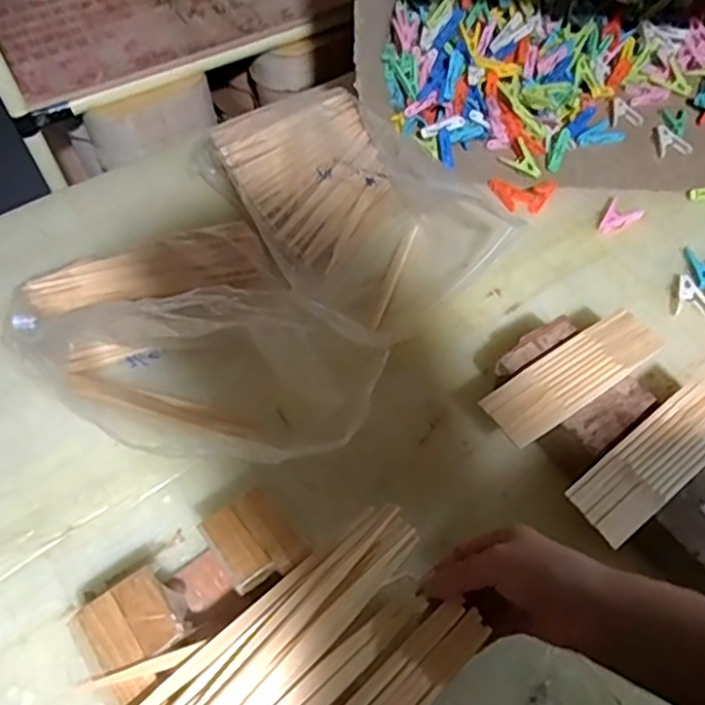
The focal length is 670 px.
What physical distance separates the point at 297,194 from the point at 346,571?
17.51 inches

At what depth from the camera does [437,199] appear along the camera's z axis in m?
0.81

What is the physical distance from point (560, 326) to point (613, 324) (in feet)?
0.15

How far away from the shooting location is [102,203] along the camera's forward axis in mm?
844

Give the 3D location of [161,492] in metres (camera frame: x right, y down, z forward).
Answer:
(-0.172, 0.126, 0.603)

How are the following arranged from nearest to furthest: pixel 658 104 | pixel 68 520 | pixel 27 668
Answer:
pixel 27 668 → pixel 68 520 → pixel 658 104

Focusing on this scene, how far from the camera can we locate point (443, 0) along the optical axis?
900mm

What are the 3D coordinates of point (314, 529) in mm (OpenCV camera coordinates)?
(-33, 152, 574)

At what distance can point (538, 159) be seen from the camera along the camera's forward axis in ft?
2.78

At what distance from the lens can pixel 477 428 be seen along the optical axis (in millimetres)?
628

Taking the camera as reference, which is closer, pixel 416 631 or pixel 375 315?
pixel 416 631

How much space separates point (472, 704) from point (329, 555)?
15.1 cm

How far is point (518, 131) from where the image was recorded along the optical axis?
0.86 meters

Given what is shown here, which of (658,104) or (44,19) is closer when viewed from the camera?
(658,104)

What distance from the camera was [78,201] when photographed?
0.84 metres

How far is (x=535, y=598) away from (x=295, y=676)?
0.547ft

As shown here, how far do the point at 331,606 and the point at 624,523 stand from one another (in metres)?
0.22

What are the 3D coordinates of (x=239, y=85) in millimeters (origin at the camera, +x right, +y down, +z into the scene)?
(-212, -499, 1250)

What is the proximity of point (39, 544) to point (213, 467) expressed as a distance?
16.1 centimetres

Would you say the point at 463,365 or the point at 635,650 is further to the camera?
the point at 463,365

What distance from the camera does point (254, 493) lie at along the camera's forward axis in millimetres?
534

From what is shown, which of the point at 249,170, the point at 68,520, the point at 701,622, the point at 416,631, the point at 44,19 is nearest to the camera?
the point at 701,622

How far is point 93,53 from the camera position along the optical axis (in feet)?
3.32
